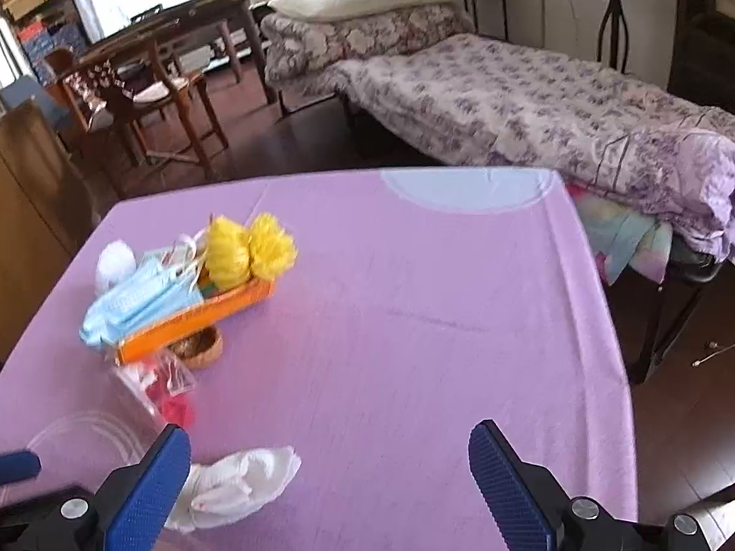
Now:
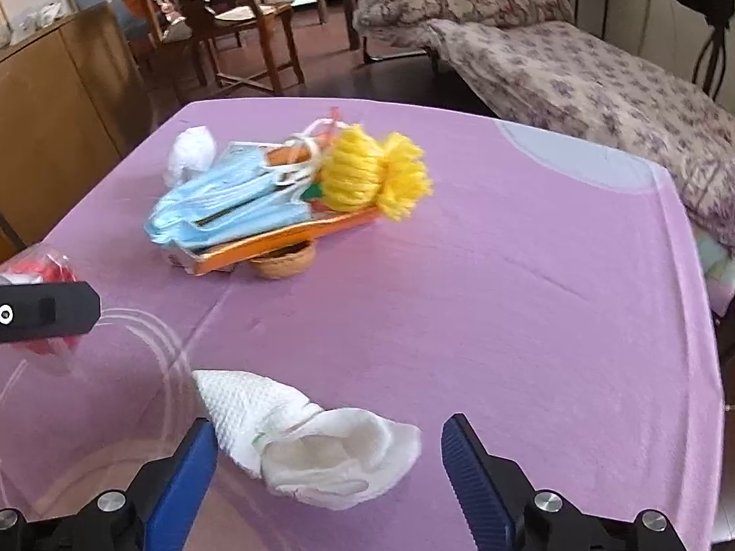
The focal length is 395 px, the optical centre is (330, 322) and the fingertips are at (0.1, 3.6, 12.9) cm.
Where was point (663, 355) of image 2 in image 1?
[553, 362]
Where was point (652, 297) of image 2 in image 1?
[538, 310]
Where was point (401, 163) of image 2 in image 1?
[264, 234]
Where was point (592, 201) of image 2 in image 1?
[472, 232]
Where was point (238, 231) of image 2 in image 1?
[148, 322]
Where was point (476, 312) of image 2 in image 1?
[364, 369]
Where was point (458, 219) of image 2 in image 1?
[345, 284]
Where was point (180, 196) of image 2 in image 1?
[103, 303]
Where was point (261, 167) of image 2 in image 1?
[159, 269]
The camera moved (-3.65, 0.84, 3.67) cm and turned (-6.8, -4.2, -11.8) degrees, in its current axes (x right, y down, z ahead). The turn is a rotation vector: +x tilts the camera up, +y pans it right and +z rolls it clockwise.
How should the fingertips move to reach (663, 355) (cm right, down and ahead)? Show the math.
In image 1: (553, 362)
Lens distortion: too large to triangulate
Depth by eye: about 14.1 cm
Right of the camera: about 16.3 cm
Down from the camera: about 1.6 cm
From the fingertips = (right, down, depth) - fingertips = (16.3, 1.6, 14.1) - (0.1, 3.6, 12.9) = (16.2, -2.0, 1.2) cm
Between the fingers? no
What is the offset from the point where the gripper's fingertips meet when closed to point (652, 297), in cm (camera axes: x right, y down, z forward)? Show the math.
In image 1: (538, 310)
Lens distortion: too large to triangulate
Depth by eye: about 15.9 cm
Right of the camera: about 17.2 cm
Down from the camera: about -1.3 cm
From the fingertips = (right, down, depth) - fingertips = (17.2, -1.3, 15.9) - (0.1, 3.6, 12.9) = (17.1, -4.9, 3.0) cm
Between the fingers? no
